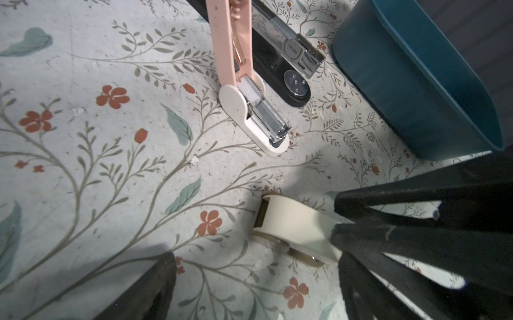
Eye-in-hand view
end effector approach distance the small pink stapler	7cm.
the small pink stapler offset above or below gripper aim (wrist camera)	Up 6cm.
